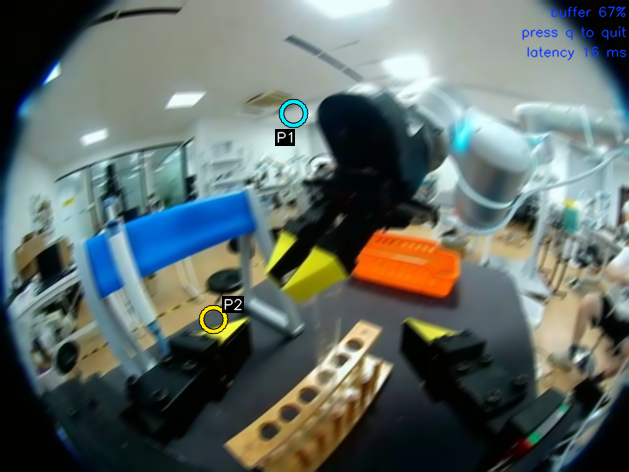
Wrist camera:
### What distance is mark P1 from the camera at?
It's 15 feet away.

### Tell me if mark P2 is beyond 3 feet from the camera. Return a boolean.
false

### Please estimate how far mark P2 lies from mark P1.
18 feet or so.

